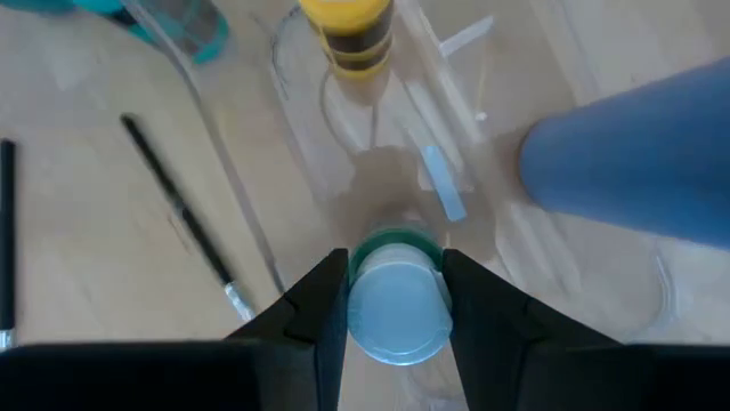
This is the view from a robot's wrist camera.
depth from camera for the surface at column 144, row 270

around 0.204 m

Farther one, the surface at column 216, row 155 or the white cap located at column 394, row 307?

the surface at column 216, row 155

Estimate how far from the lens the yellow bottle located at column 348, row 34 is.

around 0.127 m

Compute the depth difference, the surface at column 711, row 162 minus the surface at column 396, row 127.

around -0.112 m

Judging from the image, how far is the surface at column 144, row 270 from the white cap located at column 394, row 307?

around 0.173 m

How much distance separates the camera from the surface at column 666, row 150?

around 0.089 m

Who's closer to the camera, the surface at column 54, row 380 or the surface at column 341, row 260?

the surface at column 54, row 380

